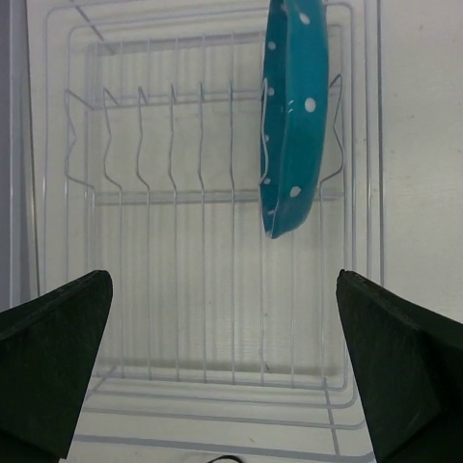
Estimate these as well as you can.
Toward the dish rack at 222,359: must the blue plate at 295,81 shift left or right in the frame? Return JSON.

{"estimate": "left"}

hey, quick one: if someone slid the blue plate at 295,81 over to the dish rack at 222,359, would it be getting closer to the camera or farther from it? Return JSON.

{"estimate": "farther"}

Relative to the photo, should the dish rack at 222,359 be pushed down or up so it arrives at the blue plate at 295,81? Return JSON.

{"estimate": "up"}

